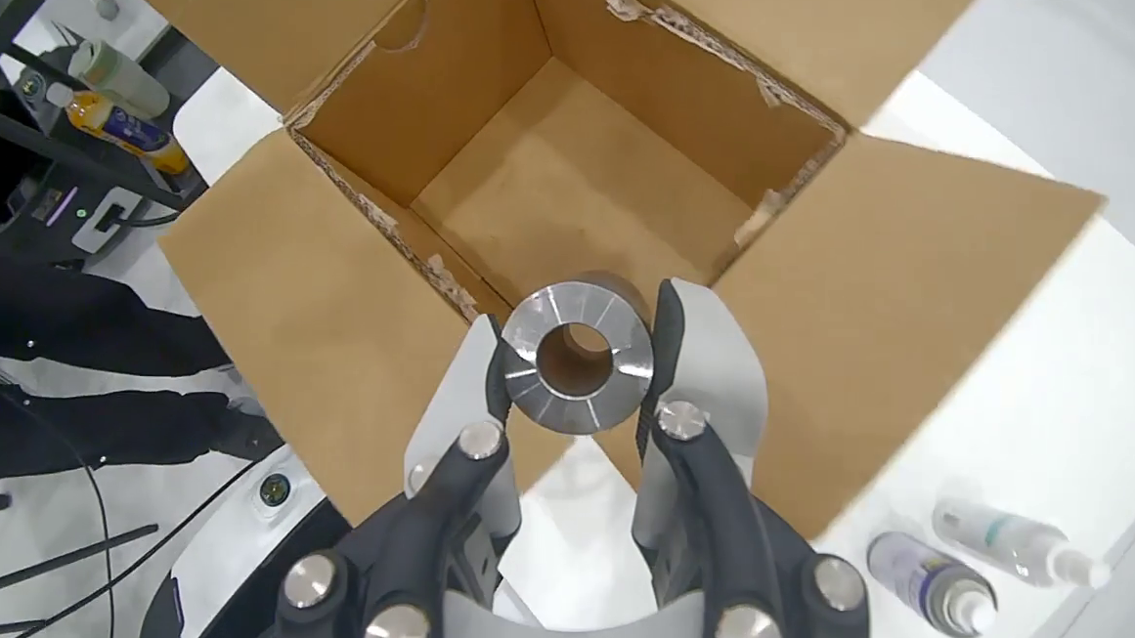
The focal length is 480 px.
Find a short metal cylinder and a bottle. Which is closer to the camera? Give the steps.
Short metal cylinder: at (572, 396), depth ≈ 11.1 cm
Bottle: at (937, 586), depth ≈ 28.3 cm
Depths: 11.1 < 28.3
Closer to the camera: short metal cylinder
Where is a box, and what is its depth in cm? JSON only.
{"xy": [632, 66], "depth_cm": 39.0}
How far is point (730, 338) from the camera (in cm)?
10.3
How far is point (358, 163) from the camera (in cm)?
40.4
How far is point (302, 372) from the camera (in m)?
0.28
